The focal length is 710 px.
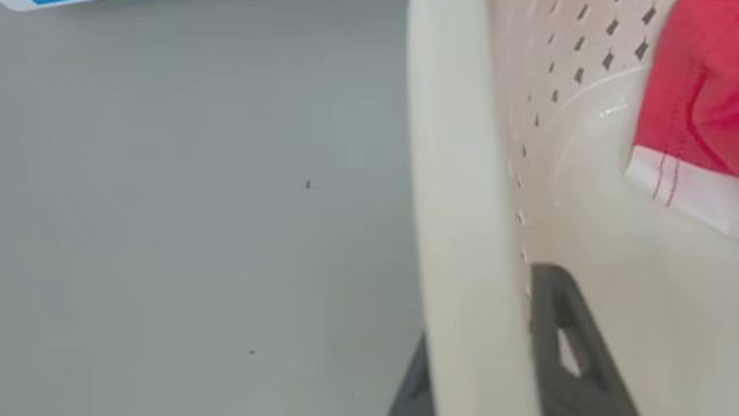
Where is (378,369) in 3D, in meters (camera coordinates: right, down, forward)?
(0.003, 0.053, 0.236)

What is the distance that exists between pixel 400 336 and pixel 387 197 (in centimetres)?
4.7

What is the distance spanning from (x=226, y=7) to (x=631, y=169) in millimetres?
154

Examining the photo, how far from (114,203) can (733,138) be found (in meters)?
0.204

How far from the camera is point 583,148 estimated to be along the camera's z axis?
9.03 inches

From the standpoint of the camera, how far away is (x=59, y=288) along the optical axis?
25.8cm

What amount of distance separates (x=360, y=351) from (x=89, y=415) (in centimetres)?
8.9

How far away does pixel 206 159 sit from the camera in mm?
259

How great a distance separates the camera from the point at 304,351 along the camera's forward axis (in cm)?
24.1

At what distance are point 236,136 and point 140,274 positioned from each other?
56mm

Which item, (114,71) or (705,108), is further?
(114,71)

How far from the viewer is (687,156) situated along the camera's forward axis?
0.214 meters

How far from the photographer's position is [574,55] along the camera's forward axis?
20.5 cm

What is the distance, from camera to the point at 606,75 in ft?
0.726

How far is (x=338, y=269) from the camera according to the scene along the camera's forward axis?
0.244 metres

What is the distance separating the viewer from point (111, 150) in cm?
26.4

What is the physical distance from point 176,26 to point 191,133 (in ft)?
0.130

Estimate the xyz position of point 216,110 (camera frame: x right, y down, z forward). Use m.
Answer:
(-0.051, -0.034, 0.262)

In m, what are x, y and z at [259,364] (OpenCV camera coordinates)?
(-0.035, 0.052, 0.243)

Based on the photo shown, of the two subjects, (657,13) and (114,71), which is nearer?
(657,13)
